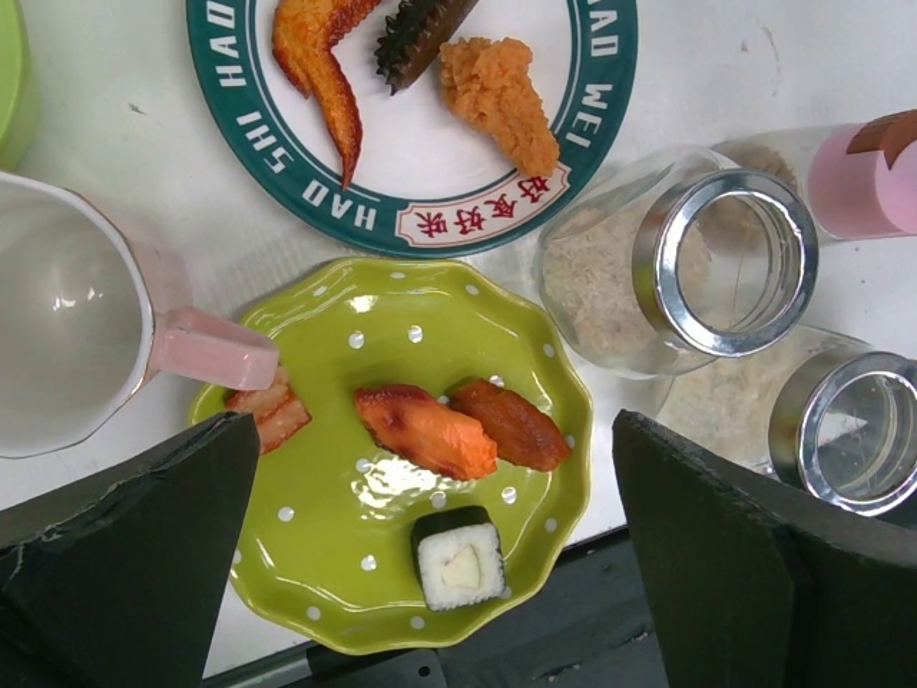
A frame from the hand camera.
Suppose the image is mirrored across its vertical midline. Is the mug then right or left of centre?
right

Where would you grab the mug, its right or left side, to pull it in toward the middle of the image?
right

